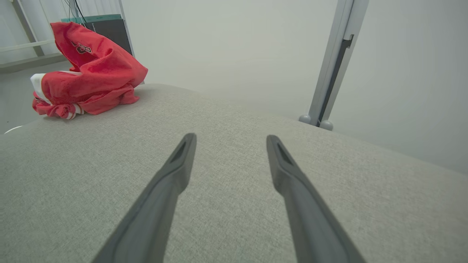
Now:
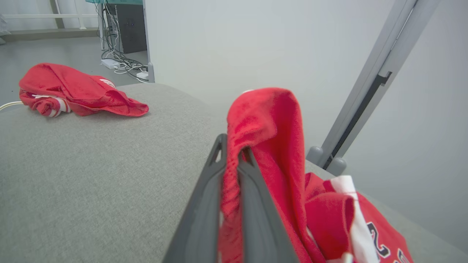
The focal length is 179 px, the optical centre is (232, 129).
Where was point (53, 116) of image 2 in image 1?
[70, 118]
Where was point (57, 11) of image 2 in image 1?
[34, 40]
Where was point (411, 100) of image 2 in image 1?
[375, 55]
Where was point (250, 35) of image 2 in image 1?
[227, 26]
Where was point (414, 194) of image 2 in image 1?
[395, 137]
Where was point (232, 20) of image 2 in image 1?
[209, 16]
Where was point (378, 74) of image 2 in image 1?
[343, 39]
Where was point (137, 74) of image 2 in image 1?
hidden
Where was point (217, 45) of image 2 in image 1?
[199, 41]
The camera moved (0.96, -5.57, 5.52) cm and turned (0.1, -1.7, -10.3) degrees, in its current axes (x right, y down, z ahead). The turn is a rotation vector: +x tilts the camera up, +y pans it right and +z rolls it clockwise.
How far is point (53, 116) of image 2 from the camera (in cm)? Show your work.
Match in image 1: (70, 118)
Lens distortion: too large to triangulate
Estimated depth: about 30.5 cm
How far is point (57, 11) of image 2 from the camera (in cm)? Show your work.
Match in image 1: (34, 40)
Lens distortion: too large to triangulate
Estimated depth: about 172.7 cm
